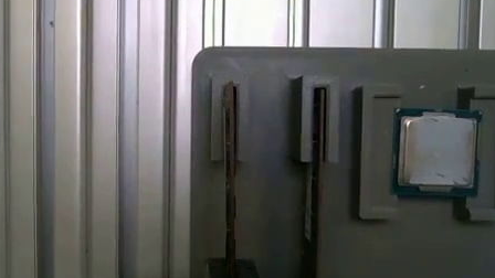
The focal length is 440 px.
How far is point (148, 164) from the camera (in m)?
0.20
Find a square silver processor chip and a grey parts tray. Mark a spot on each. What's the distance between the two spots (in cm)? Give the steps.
Square silver processor chip: pixel (436, 141), depth: about 18.2 cm
Grey parts tray: pixel (456, 268), depth: about 19.6 cm
Gap across the image: about 6.0 cm
Depth gap = 19.6 - 18.2 = 1.4 cm
Distance = sqrt(gap across the image^2 + depth gap^2) = sqrt(6.0^2 + 1.4^2) = 6.2 cm
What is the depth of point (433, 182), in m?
0.18
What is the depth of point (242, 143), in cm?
18.8
